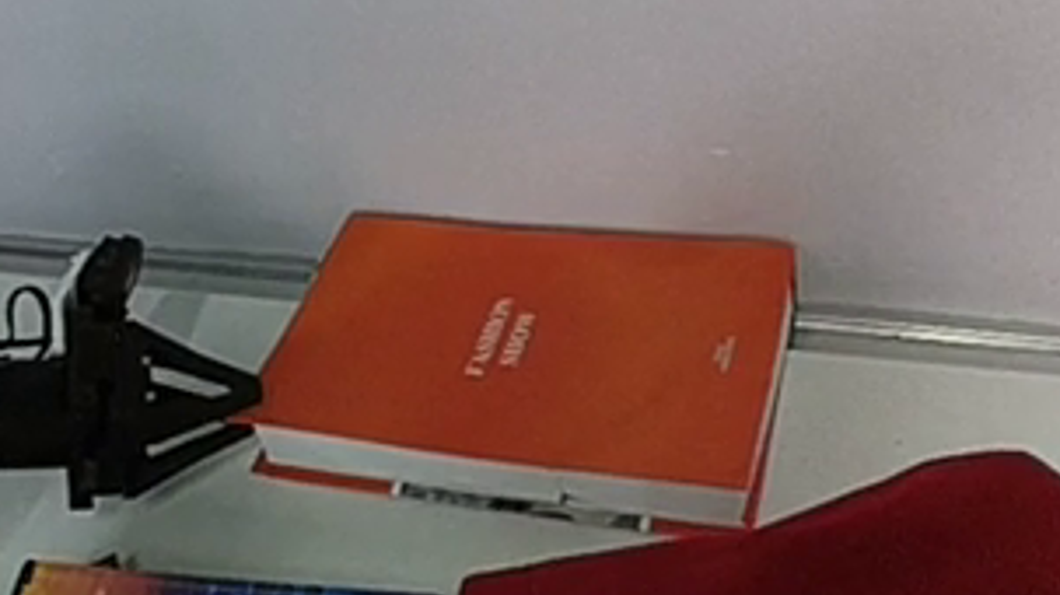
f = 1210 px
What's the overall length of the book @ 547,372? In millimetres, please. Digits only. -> 270
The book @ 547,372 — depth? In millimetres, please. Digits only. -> 606
